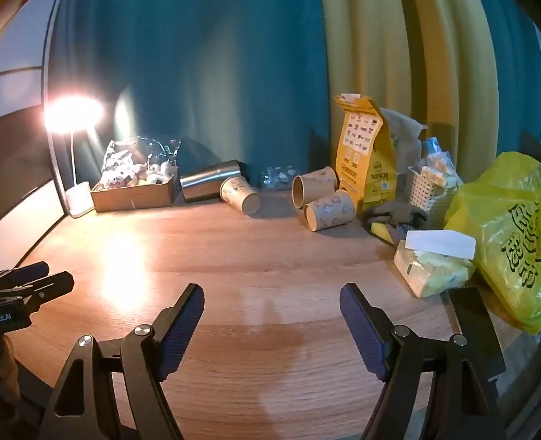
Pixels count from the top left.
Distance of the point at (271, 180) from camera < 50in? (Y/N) Y
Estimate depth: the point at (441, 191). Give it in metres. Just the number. 0.335
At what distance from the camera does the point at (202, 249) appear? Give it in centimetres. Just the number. 37.1
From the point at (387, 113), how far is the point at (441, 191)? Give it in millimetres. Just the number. 225
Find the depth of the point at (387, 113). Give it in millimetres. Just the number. 430
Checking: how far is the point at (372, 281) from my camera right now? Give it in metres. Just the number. 0.295
